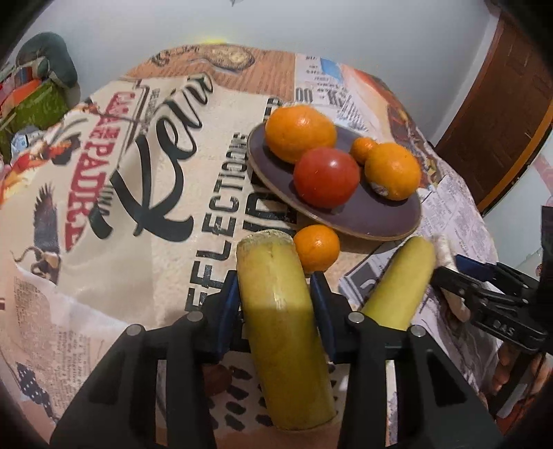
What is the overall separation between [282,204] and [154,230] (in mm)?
103

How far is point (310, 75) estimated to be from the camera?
36.7 centimetres

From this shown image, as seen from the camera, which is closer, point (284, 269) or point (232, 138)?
point (284, 269)

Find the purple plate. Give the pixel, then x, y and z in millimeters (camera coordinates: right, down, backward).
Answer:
(380, 217), at (95, -5, -180)

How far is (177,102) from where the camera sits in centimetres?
20.0

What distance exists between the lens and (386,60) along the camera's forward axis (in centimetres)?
98.2

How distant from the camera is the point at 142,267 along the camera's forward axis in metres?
0.12

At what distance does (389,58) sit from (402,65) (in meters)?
0.14

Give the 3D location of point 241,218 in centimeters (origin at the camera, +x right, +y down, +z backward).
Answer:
(-2.6, -0.3, -15.6)

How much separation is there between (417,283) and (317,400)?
0.10 metres

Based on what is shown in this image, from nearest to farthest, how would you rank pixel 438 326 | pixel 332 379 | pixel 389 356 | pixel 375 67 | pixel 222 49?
pixel 389 356 → pixel 332 379 → pixel 438 326 → pixel 222 49 → pixel 375 67

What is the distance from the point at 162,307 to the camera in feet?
0.36

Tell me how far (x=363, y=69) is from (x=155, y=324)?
157.7 centimetres

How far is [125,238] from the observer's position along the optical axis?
12.4cm

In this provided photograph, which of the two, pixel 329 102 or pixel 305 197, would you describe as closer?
pixel 305 197

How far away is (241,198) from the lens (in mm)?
166

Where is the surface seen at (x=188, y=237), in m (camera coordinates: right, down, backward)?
(-0.062, 0.010, -0.139)
